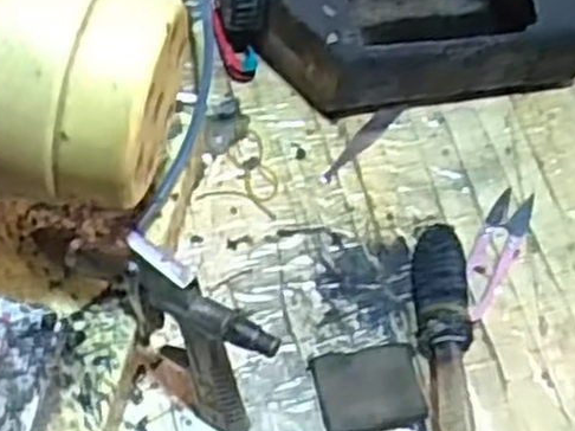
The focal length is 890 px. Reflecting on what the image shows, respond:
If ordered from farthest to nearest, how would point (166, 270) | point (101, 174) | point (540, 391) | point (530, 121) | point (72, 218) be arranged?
point (530, 121) > point (540, 391) > point (72, 218) > point (166, 270) > point (101, 174)

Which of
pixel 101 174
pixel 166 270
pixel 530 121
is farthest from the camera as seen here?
pixel 530 121

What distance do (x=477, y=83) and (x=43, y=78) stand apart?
1.089ft

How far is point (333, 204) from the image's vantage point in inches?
21.15

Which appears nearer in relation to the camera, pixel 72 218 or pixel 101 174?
pixel 101 174

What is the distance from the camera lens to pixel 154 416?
18.05 inches

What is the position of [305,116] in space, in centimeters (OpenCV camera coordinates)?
(1.1, -6.3, 56.6)

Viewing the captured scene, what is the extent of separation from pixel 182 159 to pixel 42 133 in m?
0.150

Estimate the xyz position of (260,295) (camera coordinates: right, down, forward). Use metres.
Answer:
(-0.015, 0.045, 0.503)

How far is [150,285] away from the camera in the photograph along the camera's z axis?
1.318 feet

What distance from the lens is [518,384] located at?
0.495 metres

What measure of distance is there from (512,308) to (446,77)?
149mm

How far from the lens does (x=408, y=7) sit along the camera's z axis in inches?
23.89

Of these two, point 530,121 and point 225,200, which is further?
point 530,121

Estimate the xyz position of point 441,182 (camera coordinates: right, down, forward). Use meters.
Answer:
(0.095, -0.020, 0.556)

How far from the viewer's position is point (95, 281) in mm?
430

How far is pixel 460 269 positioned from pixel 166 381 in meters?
0.172

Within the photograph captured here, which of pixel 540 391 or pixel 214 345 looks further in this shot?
pixel 540 391

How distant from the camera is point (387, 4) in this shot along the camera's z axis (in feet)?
1.985

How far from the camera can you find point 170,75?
37.3 cm

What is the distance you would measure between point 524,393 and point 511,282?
2.62 inches

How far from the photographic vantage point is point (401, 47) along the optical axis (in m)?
0.537
